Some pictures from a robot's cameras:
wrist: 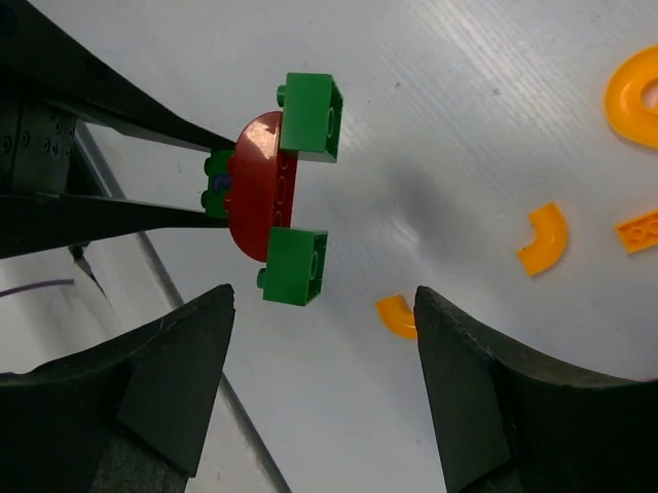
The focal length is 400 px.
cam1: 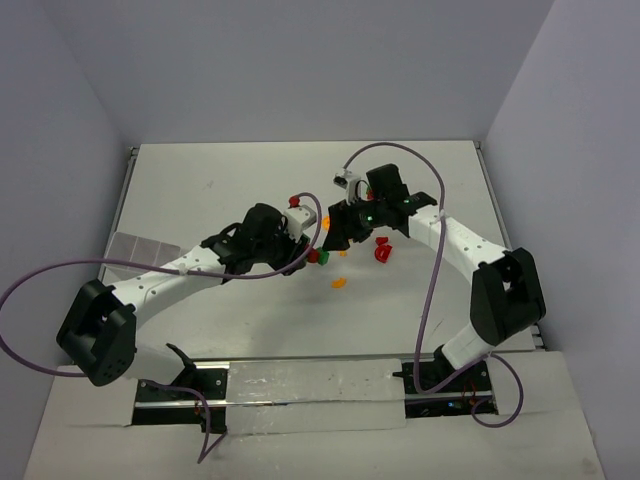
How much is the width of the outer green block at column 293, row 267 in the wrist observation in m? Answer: roughly 0.025 meters
